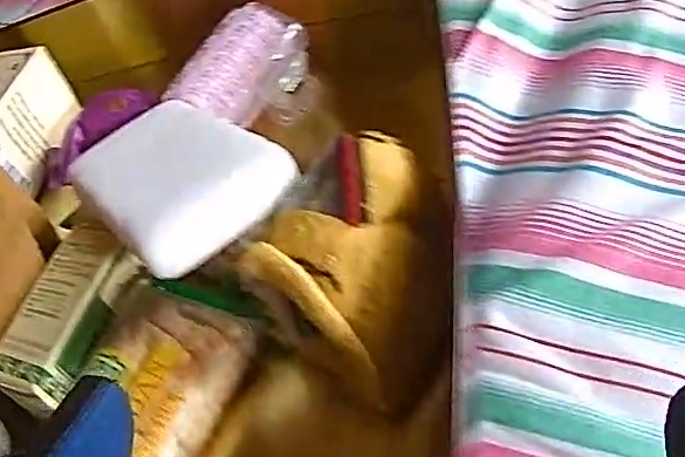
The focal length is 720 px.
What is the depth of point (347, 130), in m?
0.310
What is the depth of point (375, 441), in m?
0.219
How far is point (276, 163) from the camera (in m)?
0.233
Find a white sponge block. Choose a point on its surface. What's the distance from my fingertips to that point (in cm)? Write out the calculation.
Where the fingertips would meet: pixel (402, 378), depth ≈ 12.9 cm
White sponge block: pixel (182, 182), depth ≈ 23.5 cm
Forward = object depth - fingertip depth = 23.5 - 12.9 = 10.6 cm
Right of the fingertips ≈ -7.3 cm
Down from the fingertips ≈ -3.6 cm
Distance = √(forward² + right² + down²) = √(10.6² + (-7.3)² + (-3.6)²) = 13.4 cm
